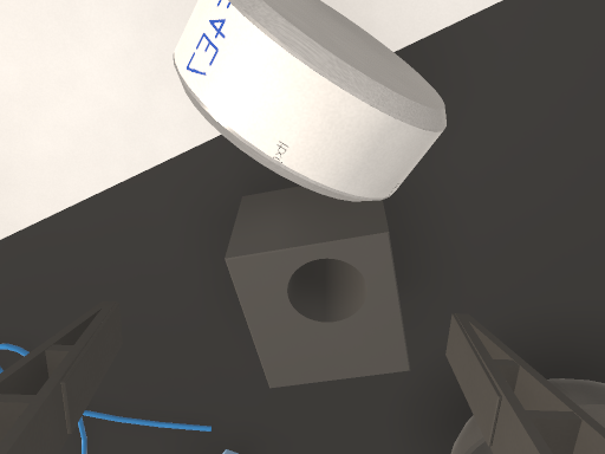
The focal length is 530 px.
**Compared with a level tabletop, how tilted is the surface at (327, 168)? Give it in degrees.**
16°

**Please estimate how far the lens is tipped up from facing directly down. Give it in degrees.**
31°

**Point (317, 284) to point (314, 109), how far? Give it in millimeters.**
114 millimetres

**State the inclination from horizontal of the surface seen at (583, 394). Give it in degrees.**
76°

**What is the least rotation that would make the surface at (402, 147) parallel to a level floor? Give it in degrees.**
38°

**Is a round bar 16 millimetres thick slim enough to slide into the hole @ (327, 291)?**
Yes

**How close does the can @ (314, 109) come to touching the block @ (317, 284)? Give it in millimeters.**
17 millimetres

